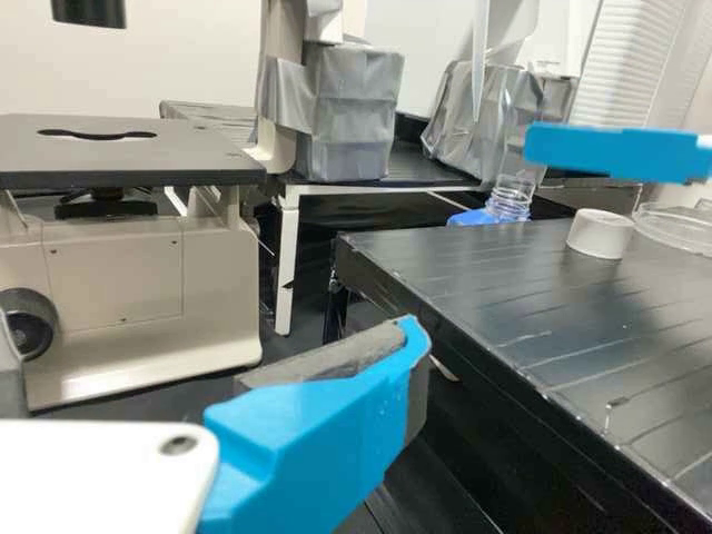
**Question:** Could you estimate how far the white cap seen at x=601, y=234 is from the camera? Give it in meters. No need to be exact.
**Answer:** Estimated at 0.34 m.

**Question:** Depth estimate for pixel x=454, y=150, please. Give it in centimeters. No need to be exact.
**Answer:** 55 cm, roughly.

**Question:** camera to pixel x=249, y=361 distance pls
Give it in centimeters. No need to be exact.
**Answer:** Depth: 44 cm.

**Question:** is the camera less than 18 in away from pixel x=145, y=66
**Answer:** nope

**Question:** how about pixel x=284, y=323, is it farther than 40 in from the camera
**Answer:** nope

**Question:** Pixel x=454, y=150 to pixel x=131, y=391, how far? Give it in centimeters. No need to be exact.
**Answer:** Best guess: 40 cm.

